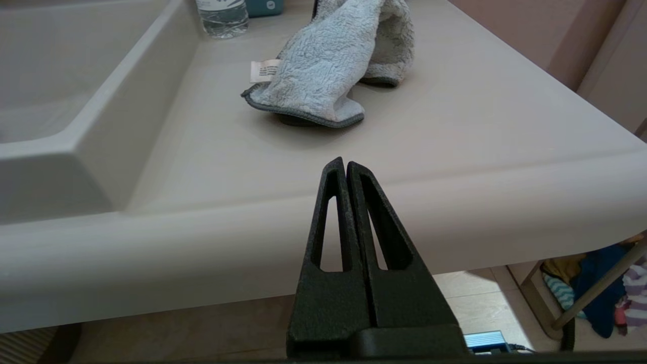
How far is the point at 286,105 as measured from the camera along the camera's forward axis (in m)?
0.251

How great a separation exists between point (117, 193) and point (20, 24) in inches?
15.84

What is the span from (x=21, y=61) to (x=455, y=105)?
22.51 inches

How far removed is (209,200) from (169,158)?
0.066 meters

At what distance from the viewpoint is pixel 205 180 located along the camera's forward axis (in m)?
0.240

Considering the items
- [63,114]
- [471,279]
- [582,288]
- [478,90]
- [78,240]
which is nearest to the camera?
[78,240]

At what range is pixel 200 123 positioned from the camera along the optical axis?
296 mm

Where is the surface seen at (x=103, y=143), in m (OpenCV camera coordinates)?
(-0.147, -0.026, 0.214)

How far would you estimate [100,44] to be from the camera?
439 millimetres

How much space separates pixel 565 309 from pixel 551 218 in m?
0.901

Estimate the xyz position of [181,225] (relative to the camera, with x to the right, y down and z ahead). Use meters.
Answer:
(-0.093, 0.028, 0.210)

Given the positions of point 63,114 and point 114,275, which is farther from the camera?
point 63,114

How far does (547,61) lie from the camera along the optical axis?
67.0cm

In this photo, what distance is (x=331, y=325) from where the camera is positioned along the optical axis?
0.069 metres

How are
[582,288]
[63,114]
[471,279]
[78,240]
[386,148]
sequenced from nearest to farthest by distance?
[78,240] → [386,148] → [63,114] → [582,288] → [471,279]

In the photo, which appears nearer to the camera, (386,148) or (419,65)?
(386,148)

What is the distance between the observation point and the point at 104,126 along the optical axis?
21.7 cm

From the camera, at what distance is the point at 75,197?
208mm

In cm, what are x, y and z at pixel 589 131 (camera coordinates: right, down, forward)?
(20.6, -4.0, 25.1)

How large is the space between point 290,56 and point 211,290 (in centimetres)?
18.4

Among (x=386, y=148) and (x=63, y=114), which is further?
(x=63, y=114)

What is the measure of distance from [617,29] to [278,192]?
75.3cm

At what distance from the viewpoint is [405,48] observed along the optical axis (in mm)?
320
